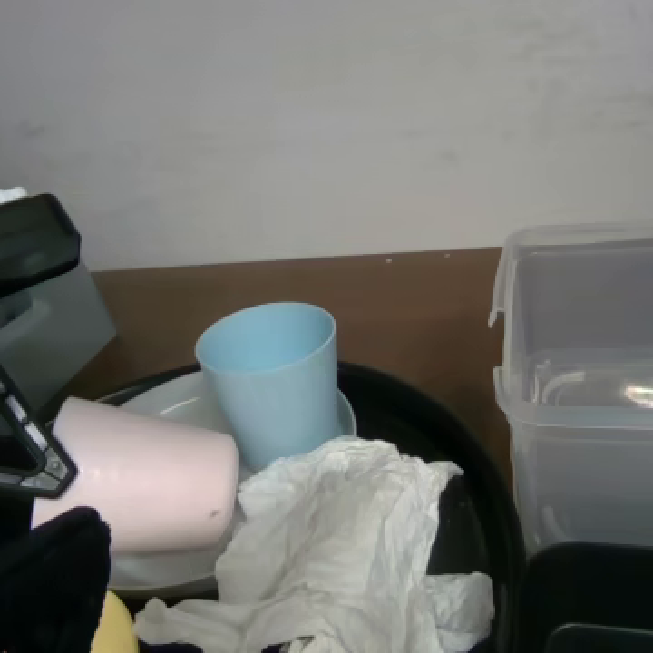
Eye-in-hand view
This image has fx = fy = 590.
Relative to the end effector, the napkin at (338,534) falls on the left.
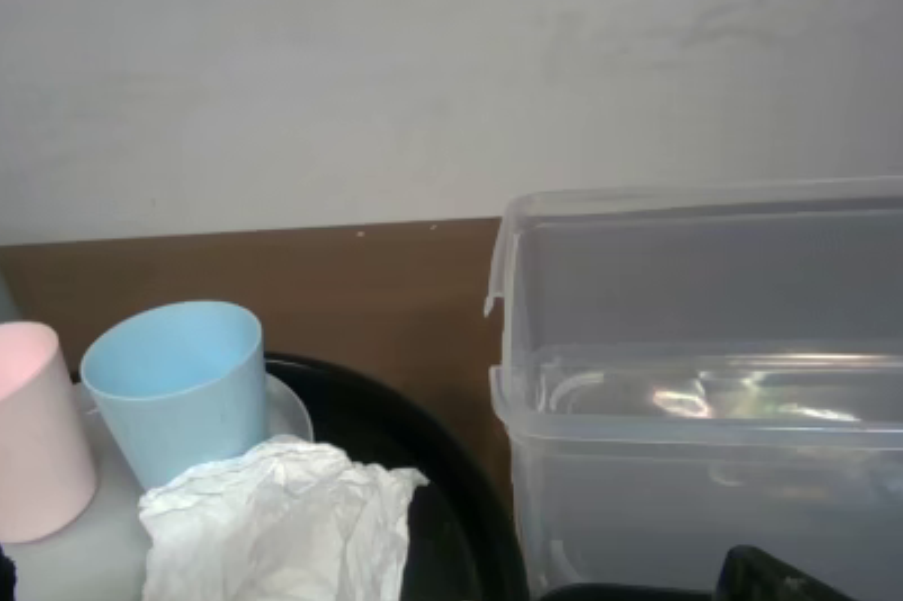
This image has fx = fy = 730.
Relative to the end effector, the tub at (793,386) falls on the right.
